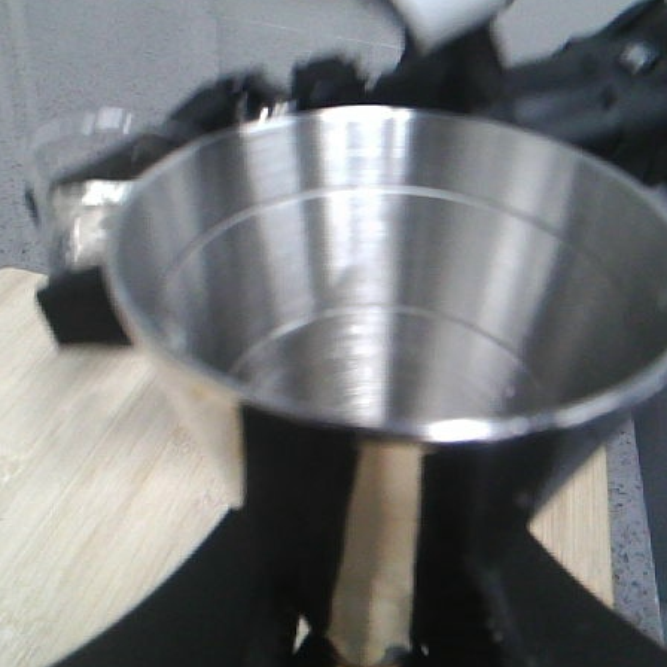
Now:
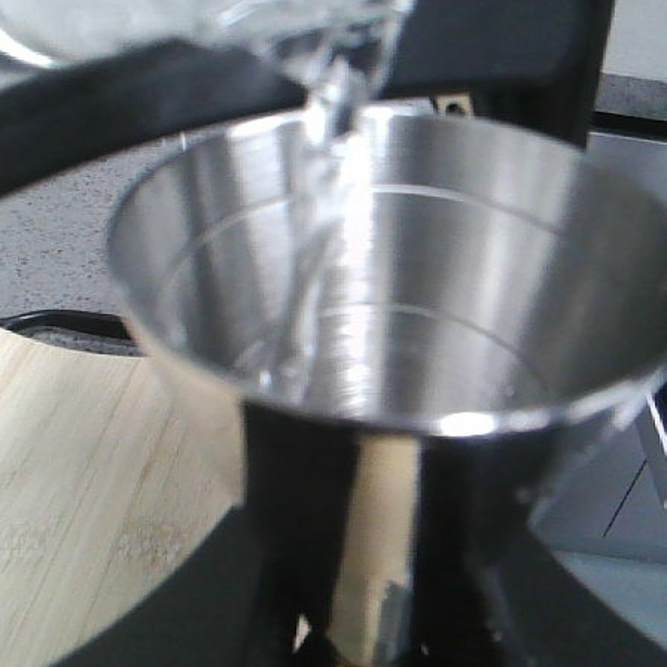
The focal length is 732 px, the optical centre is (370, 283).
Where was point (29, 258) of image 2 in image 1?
hidden
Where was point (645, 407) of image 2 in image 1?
out of view
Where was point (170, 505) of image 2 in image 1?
hidden
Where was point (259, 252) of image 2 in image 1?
moved
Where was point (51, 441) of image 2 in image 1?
hidden
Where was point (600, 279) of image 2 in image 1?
moved
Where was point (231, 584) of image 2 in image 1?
on the gripper
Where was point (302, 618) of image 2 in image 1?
on the gripper
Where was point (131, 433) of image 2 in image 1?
hidden
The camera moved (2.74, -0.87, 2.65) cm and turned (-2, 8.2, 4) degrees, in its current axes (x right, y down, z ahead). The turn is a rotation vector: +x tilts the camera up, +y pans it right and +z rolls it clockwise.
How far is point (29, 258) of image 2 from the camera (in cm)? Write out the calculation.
Same point in image 1: hidden, so can't triangulate
Depth by eye ≈ 36.2 cm
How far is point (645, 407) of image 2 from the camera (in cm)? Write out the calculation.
Same point in image 1: out of view, so can't triangulate
Depth by eye ≈ 49.9 cm
